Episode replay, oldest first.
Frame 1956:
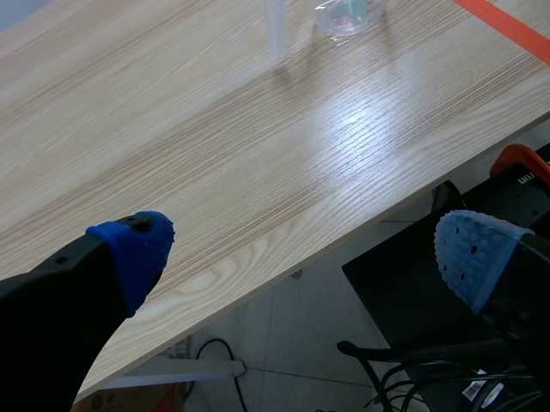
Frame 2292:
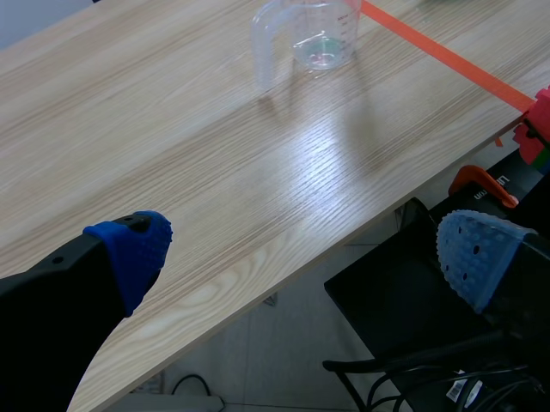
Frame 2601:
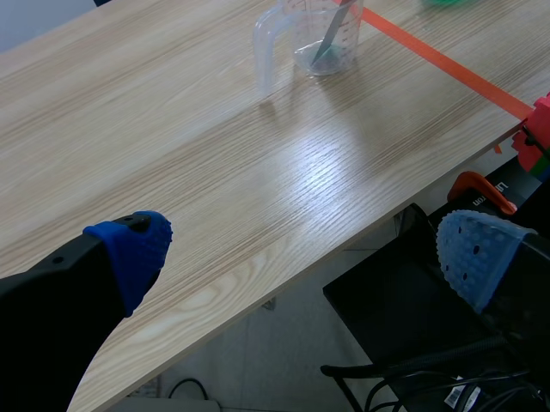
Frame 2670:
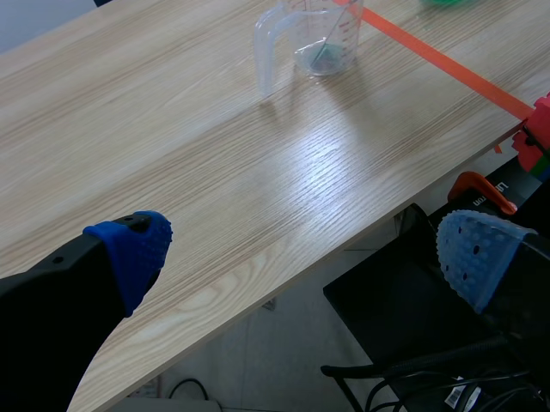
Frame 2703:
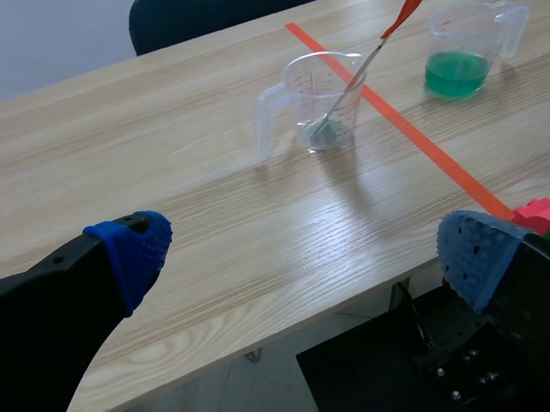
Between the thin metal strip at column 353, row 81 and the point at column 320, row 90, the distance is 2.8in.
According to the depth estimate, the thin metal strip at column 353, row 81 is 13.9in from the camera.
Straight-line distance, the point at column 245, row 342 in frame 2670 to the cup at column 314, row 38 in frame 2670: 32.9in.
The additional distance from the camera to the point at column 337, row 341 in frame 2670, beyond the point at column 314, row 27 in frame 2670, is 23.3in.
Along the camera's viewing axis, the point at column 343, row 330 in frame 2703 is 38.2in out.
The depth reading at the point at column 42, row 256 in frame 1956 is 13.3in.
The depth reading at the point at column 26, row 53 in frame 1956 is 19.6in.
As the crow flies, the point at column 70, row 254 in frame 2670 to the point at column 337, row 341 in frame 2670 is 36.9in.
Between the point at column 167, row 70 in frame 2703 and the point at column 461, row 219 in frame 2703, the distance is 23.5in.
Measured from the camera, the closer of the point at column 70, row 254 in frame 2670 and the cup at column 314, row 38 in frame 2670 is the point at column 70, row 254 in frame 2670.
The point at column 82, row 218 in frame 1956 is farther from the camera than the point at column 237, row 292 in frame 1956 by 2.9in.
